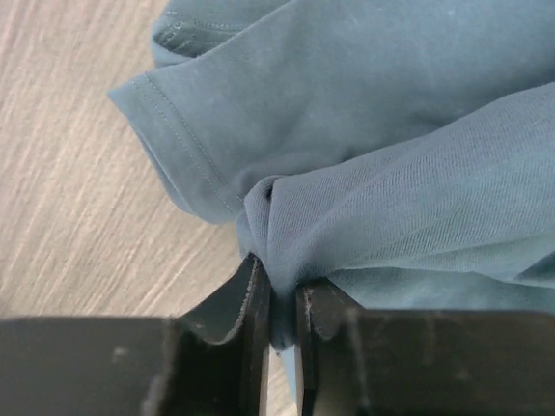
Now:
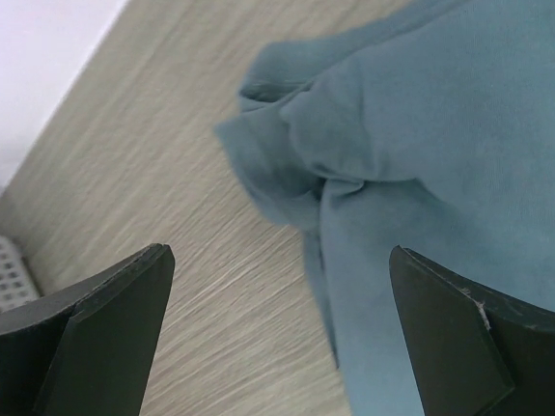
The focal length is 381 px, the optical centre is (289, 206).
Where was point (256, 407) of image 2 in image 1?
hidden
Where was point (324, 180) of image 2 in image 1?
moved
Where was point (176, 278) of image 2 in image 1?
[114, 288]
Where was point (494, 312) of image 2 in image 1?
on the gripper
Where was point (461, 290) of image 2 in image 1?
on the gripper
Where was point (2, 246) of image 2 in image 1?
out of view
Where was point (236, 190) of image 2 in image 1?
[154, 174]
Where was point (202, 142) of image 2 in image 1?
[100, 126]
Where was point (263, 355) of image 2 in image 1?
hidden
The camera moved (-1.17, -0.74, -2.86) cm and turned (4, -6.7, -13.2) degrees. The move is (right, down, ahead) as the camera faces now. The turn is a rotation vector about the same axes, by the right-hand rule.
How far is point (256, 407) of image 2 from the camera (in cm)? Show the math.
Match in image 1: hidden, so can't triangulate
Depth ~ 27.2 cm
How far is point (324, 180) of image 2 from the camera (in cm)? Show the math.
Match in image 1: it moved, so can't triangulate
Depth ~ 20.4 cm
